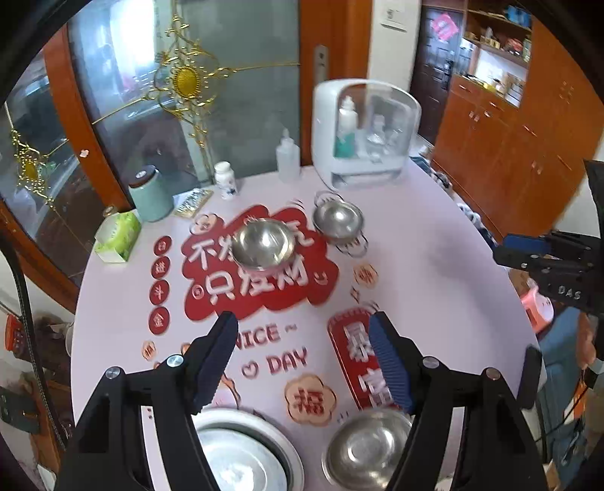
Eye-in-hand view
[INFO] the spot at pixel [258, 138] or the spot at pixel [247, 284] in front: spot at pixel [247, 284]
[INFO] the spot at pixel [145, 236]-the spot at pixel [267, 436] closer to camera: spot at pixel [267, 436]
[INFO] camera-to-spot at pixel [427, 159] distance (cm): 208
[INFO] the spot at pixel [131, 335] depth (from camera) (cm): 37
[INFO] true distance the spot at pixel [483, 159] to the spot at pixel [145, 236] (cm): 223
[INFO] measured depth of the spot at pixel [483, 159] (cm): 136
